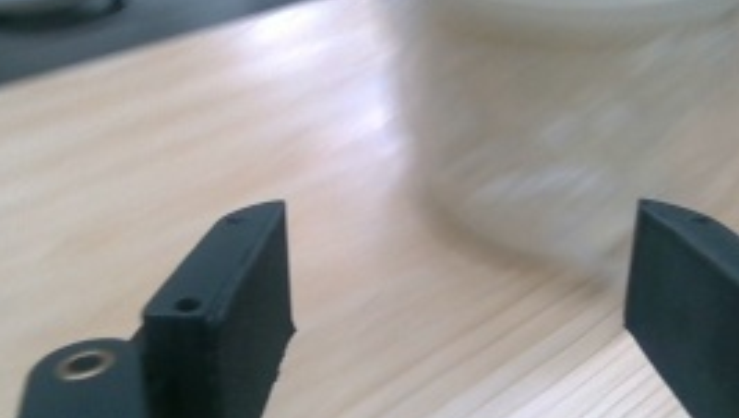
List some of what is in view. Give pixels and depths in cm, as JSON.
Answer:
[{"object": "cup", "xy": [585, 56], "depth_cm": 20.6}]

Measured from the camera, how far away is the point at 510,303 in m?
0.274

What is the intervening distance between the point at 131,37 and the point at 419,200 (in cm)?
156.5

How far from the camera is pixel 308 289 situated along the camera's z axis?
285mm

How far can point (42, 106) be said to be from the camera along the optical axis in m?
0.406

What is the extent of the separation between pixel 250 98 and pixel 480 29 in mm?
227

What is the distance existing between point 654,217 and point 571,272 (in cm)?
20.3

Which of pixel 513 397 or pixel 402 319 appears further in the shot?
pixel 402 319

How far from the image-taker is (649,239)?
9.4 centimetres

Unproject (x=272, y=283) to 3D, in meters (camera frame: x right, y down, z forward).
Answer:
(-0.015, 0.011, 0.093)

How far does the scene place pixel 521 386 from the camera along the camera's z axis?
243 mm

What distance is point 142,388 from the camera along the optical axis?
0.065 meters

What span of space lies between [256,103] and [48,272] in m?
0.165

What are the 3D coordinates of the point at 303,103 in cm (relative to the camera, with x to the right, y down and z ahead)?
(-4.3, -6.9, 40.0)

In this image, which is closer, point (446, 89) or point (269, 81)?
point (446, 89)

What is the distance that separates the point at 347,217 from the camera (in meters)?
0.321

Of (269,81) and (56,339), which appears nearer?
(56,339)

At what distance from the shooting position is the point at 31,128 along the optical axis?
389mm
